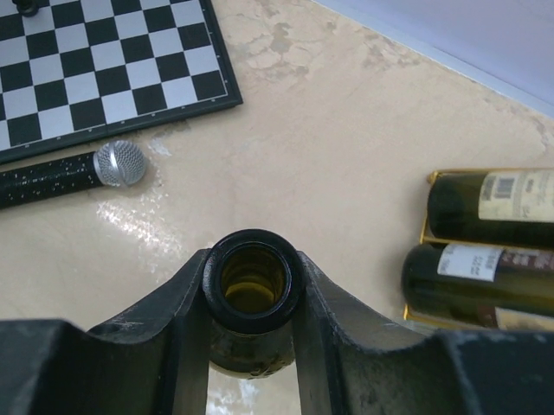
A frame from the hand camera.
**distance camera the point at (485, 92)
Give it in cm. Roughly is fine. Tell me briefly.**
About 50 centimeters.

**Tell me whether the point at (18, 192) is closer to the camera than the point at (551, 197). (yes/no)**
no

**Distance from camera to the point at (250, 81): does it exceed 90 centimeters? (yes/no)**
no

**The point at (57, 156) — depth (cm)? Roughly is fine. Tell me briefly.**
It's roughly 41 centimeters from the lens.

**From this vantage point, how far off is the point at (9, 143) (cm)? Roughly is fine. Tell me briefly.**
The depth is 40 centimeters.

